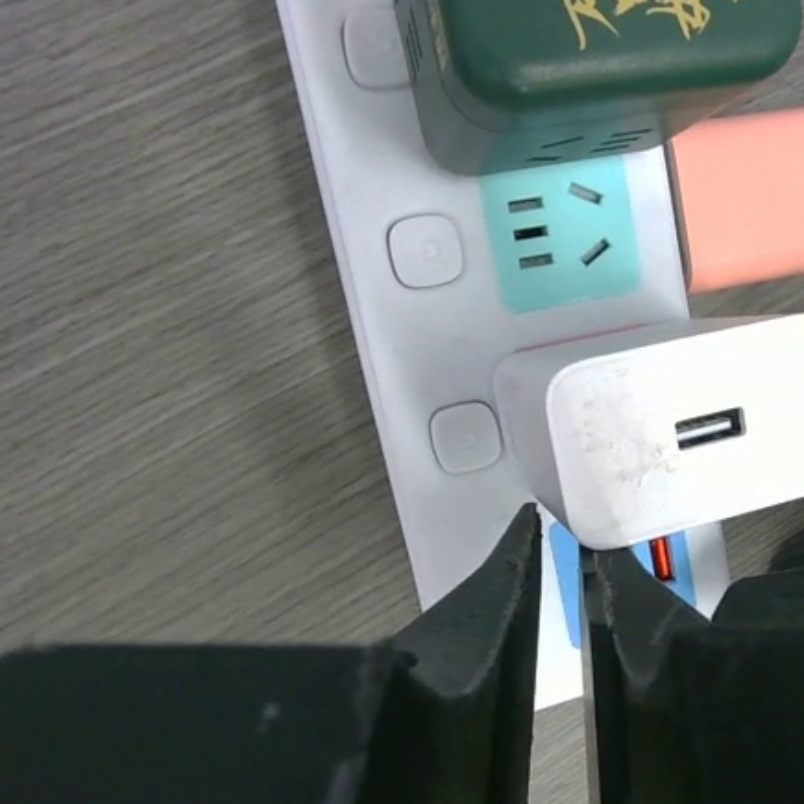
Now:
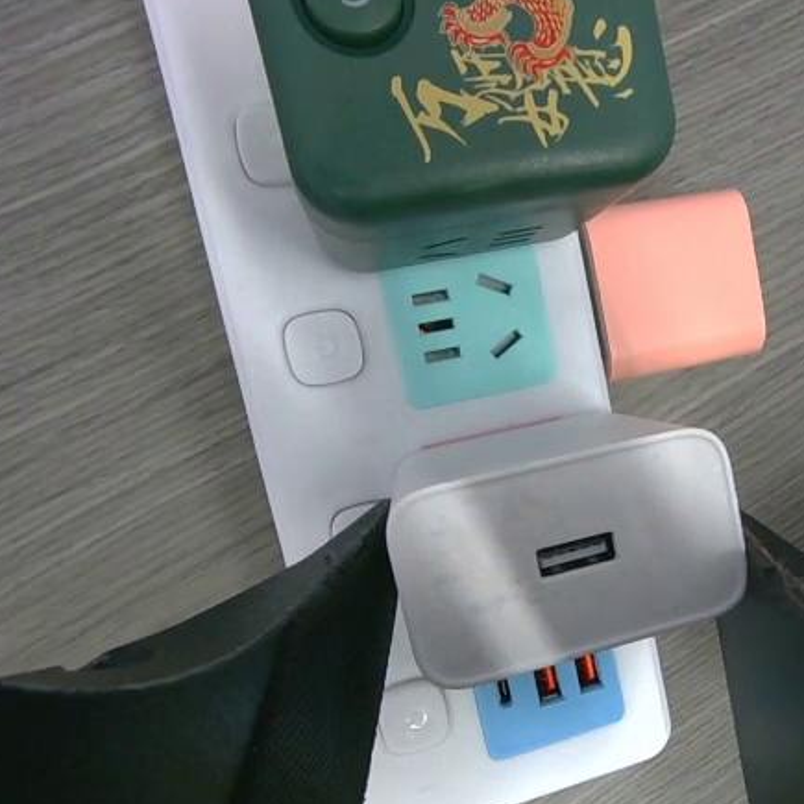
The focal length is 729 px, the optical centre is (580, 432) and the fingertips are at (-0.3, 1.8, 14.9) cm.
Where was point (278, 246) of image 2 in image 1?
[384, 149]
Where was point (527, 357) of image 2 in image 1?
[615, 265]
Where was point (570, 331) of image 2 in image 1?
[654, 242]
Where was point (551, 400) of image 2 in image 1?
[636, 307]
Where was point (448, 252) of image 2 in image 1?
[554, 155]
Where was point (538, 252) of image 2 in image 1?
[627, 163]
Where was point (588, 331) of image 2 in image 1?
[670, 243]
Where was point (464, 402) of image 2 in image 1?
[555, 307]
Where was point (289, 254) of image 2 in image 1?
[395, 157]
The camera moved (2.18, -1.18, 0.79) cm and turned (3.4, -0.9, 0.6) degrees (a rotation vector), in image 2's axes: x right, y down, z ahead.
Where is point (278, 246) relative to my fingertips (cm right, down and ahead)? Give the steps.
Same point in image 1: (384, 149)
Lens distortion: small
Without the rotation = (384, 149) rotated by (-3.4, 0.9, -0.6) degrees = (397, 201)
Parallax in x = 397 − 278 = 119 px
Pixels from centre = 397 − 580 = -183 px
Depth = (focal length × move right − pixels from centre × move ahead) / parallax = (729 × 2.18 − (-183) × 0.79) / 119 = (1589.22 − (-144.57)) / 119 = 1733.79 / 119 = 14.6 cm
Right of the camera = (x − centre x) × depth / focal length = (278 − 580) × 14.6 / 729 = -6.0 cm
Down from the camera = (y − centre y) × depth / focal length = (246 − 432) × 14.6 / 729 = -3.7 cm
Offset = (right, down, depth) − fingertips = (-6.0, -3.7, 14.6) − (-0.3, 1.8, 14.9) = (-5.7, -5.5, -0.3) cm
Between the fingers? no
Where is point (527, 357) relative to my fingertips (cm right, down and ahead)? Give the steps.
Same point in image 1: (615, 265)
Lens distortion: small
Without the rotation = (615, 265) rotated by (-3.4, 0.9, -0.6) degrees = (625, 309)
Parallax in x = 625 − 527 = 98 px
Pixels from centre = 625 − 580 = 45 px
Depth = (focal length × move right − pixels from centre × move ahead) / parallax = (729 × 2.18 − 45 × 0.79) / 98 = (1589.22 − 35.55) / 98 = 1553.67 / 98 = 15.9 cm
Right of the camera = (x − centre x) × depth / focal length = (527 − 580) × 15.9 / 729 = -1.2 cm
Down from the camera = (y − centre y) × depth / focal length = (357 − 432) × 15.9 / 729 = -1.6 cm
Offset = (right, down, depth) − fingertips = (-1.2, -1.6, 15.9) − (-0.3, 1.8, 14.9) = (-0.9, -3.4, 1.0) cm
Between the fingers? no
